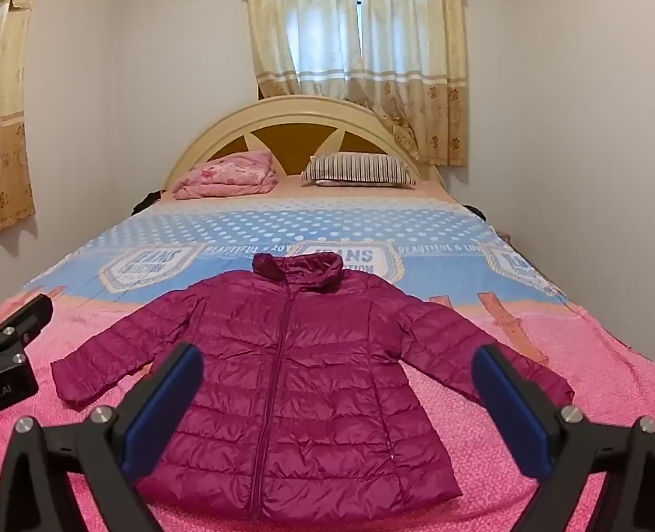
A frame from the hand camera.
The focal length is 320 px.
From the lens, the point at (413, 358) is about 0.473m away.
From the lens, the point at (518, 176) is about 1.837m away.
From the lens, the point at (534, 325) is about 0.539m away.
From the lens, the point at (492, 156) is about 1.851m away.
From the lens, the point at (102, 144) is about 1.831m away.
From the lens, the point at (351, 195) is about 1.508m away.
